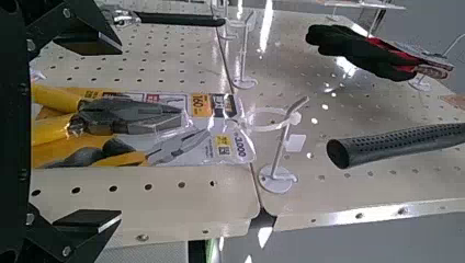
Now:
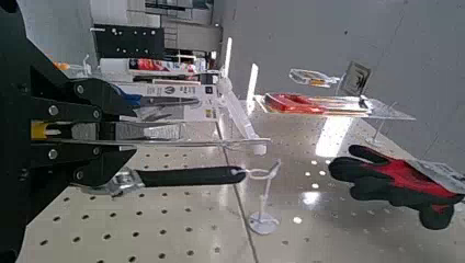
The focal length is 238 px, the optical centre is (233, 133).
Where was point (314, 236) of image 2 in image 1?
[285, 93]
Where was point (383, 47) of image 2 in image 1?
out of view
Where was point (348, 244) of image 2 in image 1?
[314, 100]
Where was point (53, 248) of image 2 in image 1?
[76, 81]
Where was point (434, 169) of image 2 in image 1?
[408, 47]
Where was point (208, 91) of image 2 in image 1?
out of view
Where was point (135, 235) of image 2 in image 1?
[139, 81]
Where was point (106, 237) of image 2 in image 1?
[116, 80]
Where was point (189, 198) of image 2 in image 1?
[183, 65]
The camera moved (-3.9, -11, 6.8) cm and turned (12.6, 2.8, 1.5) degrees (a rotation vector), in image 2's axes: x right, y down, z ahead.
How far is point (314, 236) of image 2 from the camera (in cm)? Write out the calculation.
In image 1: (285, 93)
Lens distortion: small
Corrected for the turn = (285, 93) rotated by (-12.6, -2.8, -1.5) degrees = (272, 145)
Shift in y = 145 - 236 = -91 px
Pixels from centre = 145 - 133 = 12 px
Depth = (focal length * move down - pixels from centre * move ahead) / shift = (238 * (-11) - 12 * 6.8) / (-91) = (-2618 - 81.6) / (-91) = -2699.6 / (-91) = 29.7 cm
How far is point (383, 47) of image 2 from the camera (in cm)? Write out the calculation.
In image 1: out of view, so can't triangulate
Depth by eye ~ 155.4 cm
